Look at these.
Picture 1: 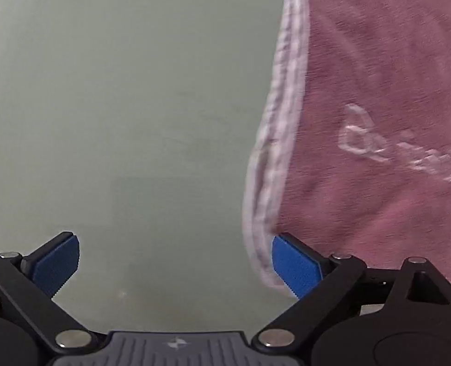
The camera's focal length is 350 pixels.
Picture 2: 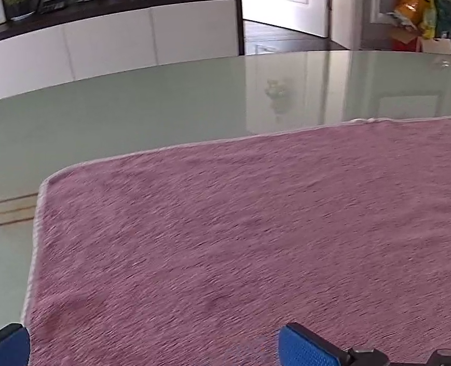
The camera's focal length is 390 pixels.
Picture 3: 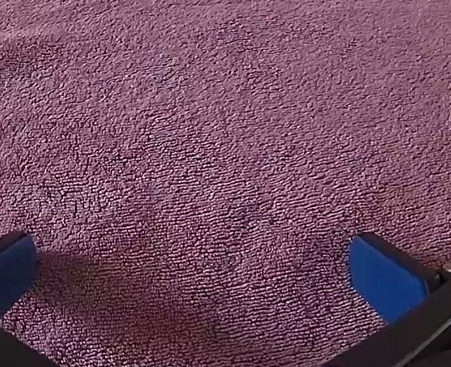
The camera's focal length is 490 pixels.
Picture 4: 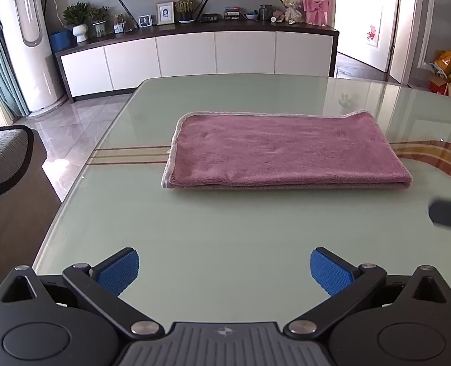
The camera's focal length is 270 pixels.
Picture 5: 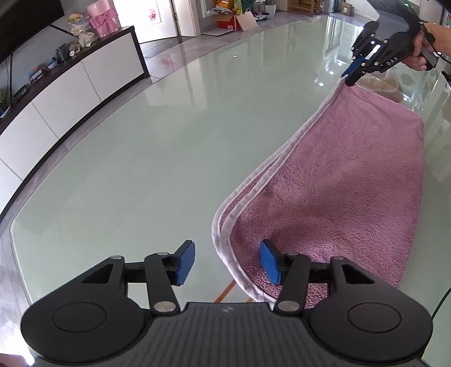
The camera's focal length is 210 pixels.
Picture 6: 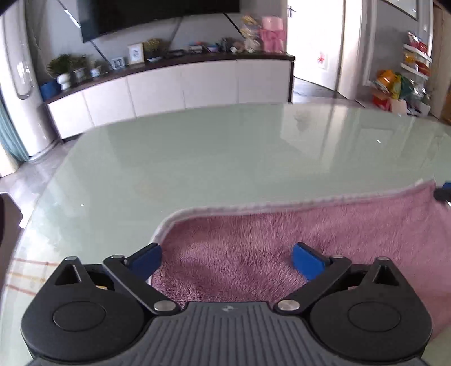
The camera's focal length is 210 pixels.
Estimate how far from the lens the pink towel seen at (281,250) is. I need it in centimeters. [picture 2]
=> 29.6
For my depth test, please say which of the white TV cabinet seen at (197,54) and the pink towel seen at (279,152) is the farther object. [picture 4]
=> white TV cabinet
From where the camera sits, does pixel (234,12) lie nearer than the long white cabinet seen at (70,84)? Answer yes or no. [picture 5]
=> No
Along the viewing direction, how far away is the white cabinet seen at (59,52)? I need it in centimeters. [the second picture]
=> 155.5
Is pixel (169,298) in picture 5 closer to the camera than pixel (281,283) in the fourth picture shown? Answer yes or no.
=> Yes
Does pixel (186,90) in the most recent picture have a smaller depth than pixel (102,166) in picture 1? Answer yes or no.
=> No
